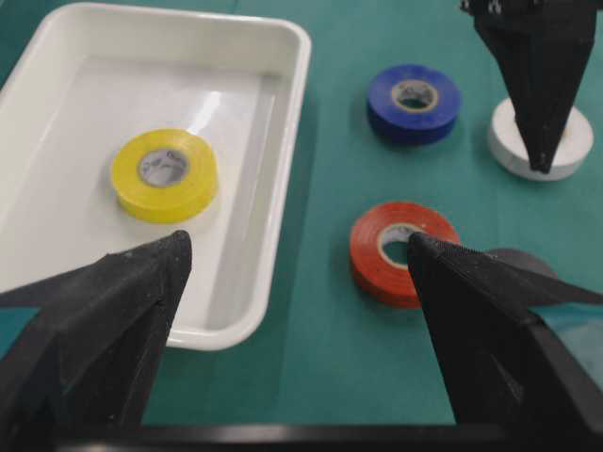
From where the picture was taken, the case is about 48 centimetres away.
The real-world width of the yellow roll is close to 7 centimetres.
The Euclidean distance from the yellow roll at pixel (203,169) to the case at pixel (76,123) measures 13 centimetres.
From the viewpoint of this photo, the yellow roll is 43 centimetres away.
